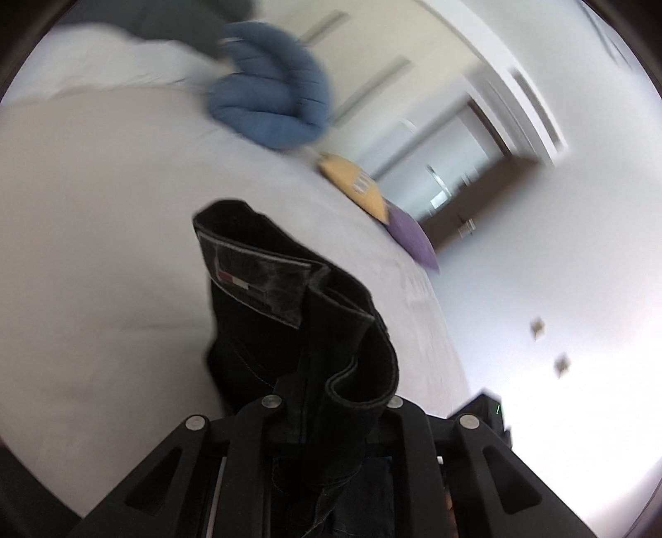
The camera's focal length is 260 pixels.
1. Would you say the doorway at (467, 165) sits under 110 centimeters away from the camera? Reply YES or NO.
NO
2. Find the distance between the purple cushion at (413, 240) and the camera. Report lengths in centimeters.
I'd say 111.2 centimeters.
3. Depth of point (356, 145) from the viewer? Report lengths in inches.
It's 73.3 inches away.
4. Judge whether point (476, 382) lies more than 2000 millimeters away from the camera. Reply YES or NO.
NO
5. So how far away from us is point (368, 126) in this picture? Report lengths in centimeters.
About 175.3 centimeters from the camera.
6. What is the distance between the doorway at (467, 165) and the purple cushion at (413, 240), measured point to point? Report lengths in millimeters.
roughly 2156 millimeters
